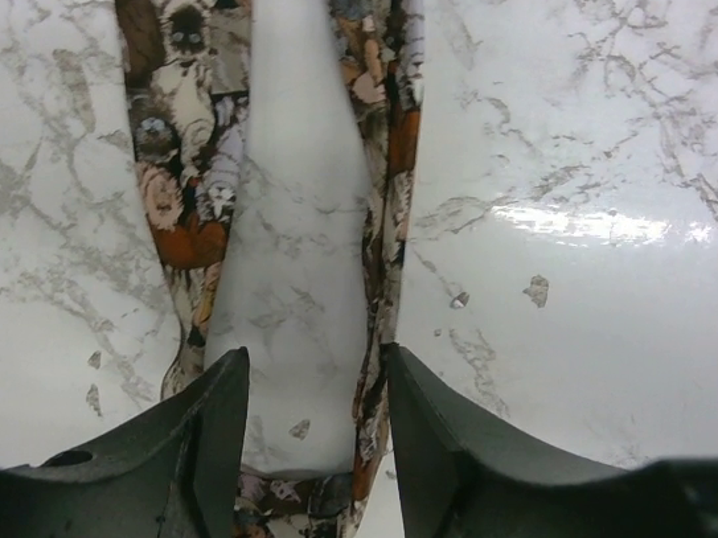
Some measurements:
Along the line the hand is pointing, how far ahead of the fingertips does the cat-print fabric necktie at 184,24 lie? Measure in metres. Moving straight along its axis, the tool tip reaches the level of the cat-print fabric necktie at 184,24 after 0.080 m.
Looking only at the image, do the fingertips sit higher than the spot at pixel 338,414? Yes.
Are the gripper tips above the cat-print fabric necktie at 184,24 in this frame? No.
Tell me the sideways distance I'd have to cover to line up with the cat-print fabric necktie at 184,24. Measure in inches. The left-right offset of the cat-print fabric necktie at 184,24 with respect to the end effector is 1.6 in left.
